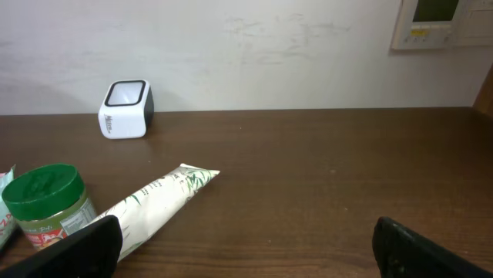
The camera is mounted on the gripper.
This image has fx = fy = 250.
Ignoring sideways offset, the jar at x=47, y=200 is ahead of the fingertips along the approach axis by 0.12 m.
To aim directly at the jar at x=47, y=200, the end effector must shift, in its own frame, down.
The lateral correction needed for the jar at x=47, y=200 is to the left.
